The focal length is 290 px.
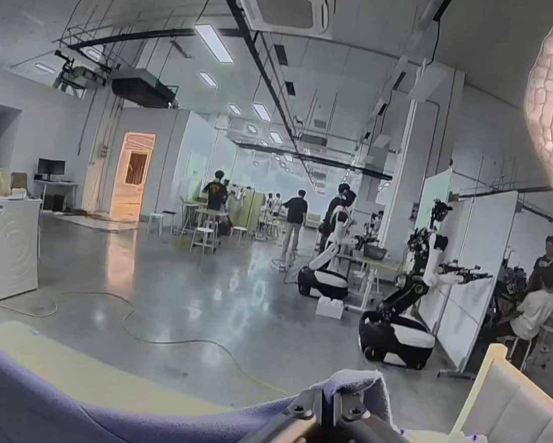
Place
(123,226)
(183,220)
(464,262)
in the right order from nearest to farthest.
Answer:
(464,262) < (123,226) < (183,220)

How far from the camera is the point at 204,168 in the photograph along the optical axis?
7.340 meters

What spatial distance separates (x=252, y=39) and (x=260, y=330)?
413.7 centimetres

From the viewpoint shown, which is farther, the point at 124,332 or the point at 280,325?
the point at 280,325

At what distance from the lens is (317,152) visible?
712.4 cm

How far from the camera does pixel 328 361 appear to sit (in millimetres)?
2128

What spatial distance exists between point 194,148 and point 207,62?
2.097m

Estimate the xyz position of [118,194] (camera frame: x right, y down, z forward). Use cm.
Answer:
(-404.4, -80.8, 676.4)

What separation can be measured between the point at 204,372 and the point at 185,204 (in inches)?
203.08

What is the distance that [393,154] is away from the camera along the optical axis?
6380mm

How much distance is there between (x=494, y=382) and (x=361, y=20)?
5.647 metres

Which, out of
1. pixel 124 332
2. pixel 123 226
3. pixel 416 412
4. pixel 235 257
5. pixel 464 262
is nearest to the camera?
pixel 416 412

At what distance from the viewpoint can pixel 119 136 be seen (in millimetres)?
6706

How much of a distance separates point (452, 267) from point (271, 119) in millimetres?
6141

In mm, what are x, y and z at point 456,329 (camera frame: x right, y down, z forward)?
(1769, 1036, 2305)

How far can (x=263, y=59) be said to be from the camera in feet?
16.999

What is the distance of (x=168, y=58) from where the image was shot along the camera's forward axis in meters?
6.012

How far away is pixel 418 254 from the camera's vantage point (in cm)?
225.1

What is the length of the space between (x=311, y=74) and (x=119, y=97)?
4.861m

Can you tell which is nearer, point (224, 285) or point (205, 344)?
point (205, 344)

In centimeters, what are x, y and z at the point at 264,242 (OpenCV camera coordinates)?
(-28.9, 46.9, 661.8)

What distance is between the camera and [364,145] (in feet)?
22.413

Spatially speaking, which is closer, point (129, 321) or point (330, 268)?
point (129, 321)
